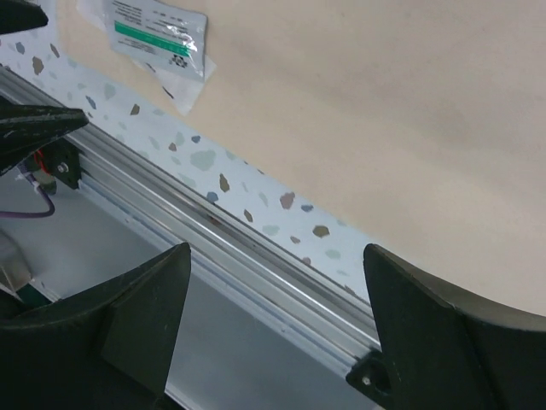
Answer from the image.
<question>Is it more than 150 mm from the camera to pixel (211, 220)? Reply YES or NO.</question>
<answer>YES</answer>
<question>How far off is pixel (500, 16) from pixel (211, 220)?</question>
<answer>Straight line: 29.5 cm.</answer>
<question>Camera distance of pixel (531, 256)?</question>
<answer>About 21.4 cm.</answer>
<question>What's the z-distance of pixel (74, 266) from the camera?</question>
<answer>About 56.1 cm from the camera.</answer>
